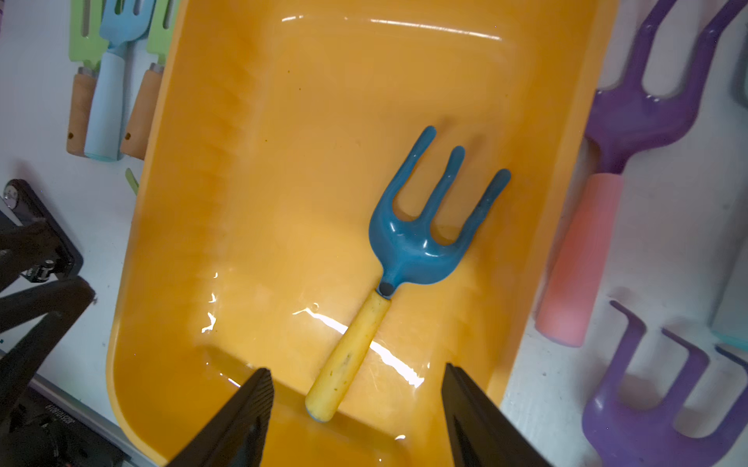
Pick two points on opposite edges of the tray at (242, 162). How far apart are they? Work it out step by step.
Actual size ≈ 26.6 cm
Edges: (141, 179), (545, 265)
Size in pixels = √((545 − 141)² + (265 − 179)²) = 413 px
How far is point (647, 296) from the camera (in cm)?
17.0
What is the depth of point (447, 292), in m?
0.196
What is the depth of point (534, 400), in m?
0.185
